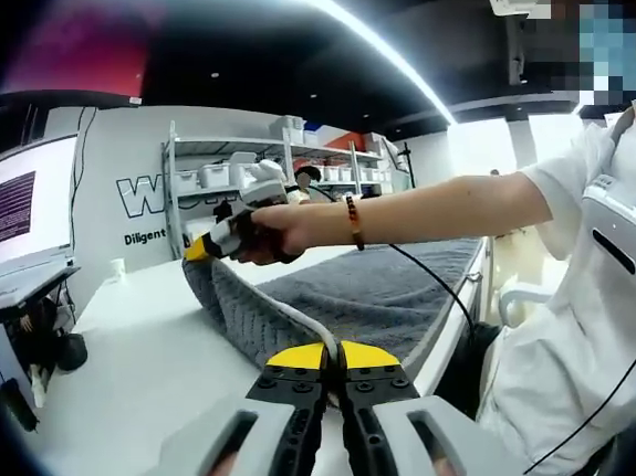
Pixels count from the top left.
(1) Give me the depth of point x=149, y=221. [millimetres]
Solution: 2167 millimetres
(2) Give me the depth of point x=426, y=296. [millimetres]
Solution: 264 millimetres
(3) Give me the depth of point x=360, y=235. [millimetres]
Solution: 271 millimetres
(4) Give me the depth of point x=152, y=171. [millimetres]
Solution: 2160 millimetres
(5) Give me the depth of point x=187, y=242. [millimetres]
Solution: 2221 millimetres
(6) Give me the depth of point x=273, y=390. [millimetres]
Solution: 68 millimetres
